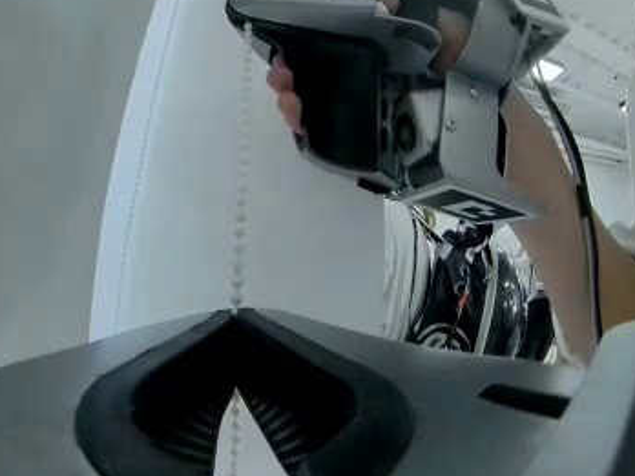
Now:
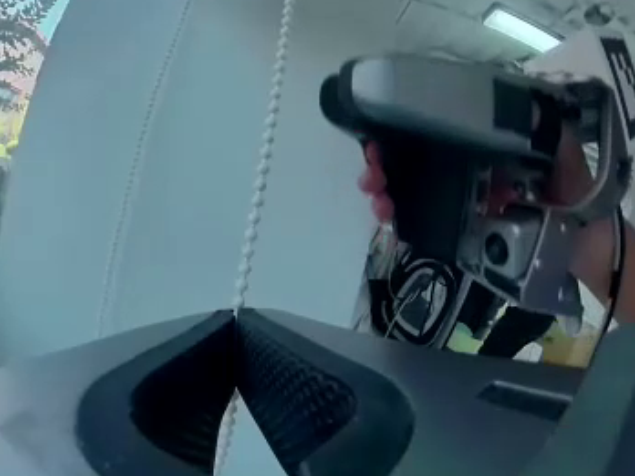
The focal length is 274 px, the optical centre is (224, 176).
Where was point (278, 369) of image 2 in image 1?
on the gripper
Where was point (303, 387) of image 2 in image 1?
on the gripper
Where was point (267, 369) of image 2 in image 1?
on the gripper
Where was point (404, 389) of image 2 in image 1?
on the gripper
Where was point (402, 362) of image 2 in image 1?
on the gripper
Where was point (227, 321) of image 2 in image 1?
on the gripper
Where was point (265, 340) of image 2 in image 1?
on the gripper
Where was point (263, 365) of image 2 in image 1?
on the gripper
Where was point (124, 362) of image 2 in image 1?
on the gripper
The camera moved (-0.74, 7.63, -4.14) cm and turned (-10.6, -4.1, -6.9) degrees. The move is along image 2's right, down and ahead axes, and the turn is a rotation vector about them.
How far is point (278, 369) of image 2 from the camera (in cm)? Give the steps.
Match in image 1: it moves with the camera, so can't triangulate
Depth by eye ≈ 7.3 cm
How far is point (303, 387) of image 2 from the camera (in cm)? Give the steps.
Match in image 1: it moves with the camera, so can't triangulate
Depth by eye ≈ 6.3 cm
